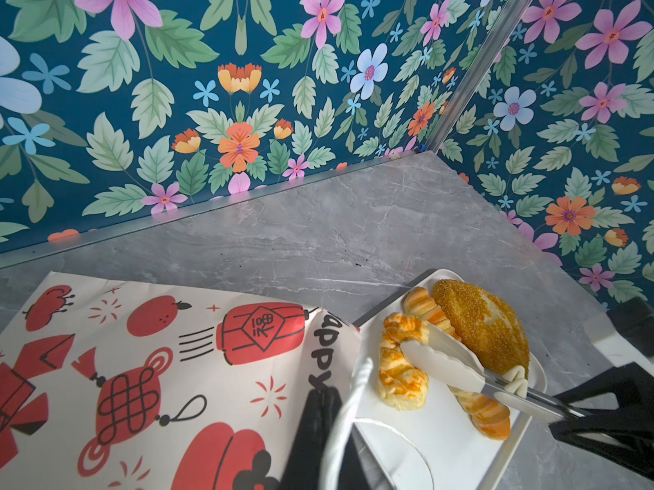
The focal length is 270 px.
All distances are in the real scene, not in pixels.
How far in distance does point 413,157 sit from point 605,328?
0.582 m

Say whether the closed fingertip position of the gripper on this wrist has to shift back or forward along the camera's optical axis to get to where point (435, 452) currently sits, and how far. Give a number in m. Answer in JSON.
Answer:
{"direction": "forward", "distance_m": 0.231}

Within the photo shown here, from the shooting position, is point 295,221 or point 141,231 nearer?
point 141,231

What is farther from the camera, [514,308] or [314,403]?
[514,308]

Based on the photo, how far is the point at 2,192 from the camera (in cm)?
30.3

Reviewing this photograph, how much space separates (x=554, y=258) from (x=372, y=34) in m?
0.651

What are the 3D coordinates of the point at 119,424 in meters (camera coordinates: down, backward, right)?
(0.107, -0.172, -0.132)

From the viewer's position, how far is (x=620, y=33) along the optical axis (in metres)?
0.500

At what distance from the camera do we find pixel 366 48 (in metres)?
0.464

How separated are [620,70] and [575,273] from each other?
39.8 cm

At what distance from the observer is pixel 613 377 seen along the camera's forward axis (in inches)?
10.15

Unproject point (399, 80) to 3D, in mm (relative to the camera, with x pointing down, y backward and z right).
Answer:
(-315, -564, 149)

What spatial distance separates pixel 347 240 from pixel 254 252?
16.4cm

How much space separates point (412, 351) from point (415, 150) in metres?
0.619

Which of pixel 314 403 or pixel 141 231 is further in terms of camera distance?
pixel 141 231

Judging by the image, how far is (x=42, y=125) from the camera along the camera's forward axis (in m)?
0.287

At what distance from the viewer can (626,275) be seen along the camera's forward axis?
1.938 feet

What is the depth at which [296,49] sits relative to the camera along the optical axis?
1.295ft

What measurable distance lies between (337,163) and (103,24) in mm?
436

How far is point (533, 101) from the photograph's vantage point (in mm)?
625

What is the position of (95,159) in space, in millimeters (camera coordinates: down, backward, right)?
(-99, -337, -285)

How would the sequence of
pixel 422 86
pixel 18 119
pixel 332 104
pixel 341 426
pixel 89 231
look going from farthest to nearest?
pixel 422 86 → pixel 332 104 → pixel 89 231 → pixel 18 119 → pixel 341 426

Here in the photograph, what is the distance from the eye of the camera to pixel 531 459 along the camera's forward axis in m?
0.352

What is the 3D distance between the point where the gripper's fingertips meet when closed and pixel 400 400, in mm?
264

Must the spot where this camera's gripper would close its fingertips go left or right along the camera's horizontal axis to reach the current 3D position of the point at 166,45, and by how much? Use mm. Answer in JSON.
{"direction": "left", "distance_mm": 176}

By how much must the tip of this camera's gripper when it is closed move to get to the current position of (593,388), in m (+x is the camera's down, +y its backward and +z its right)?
(0.078, -0.172, 0.261)

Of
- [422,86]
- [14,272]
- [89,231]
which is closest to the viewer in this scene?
[14,272]
